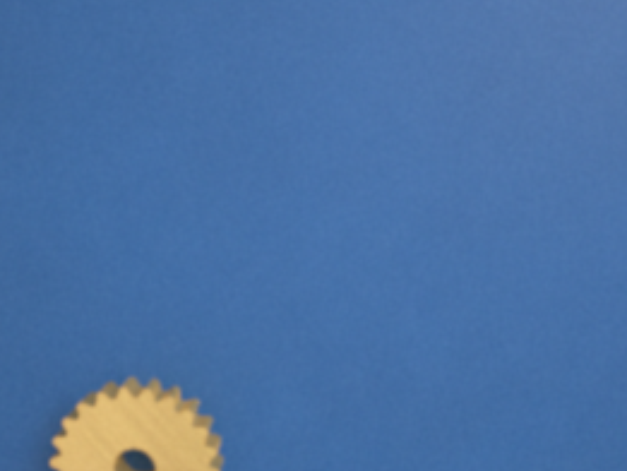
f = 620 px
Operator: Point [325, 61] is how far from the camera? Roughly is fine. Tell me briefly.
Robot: That's 0.19 m.
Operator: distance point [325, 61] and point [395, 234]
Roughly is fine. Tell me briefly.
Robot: Close to 0.06 m.
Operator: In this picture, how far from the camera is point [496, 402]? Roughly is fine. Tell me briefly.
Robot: 0.20 m from the camera.
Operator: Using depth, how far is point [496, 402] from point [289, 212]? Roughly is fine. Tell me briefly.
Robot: About 0.09 m, straight-line.
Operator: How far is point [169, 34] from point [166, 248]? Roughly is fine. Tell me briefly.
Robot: ~0.06 m
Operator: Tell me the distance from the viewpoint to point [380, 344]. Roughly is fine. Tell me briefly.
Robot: Roughly 0.20 m from the viewpoint.
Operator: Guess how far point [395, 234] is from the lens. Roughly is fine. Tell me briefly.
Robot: That's 0.20 m.
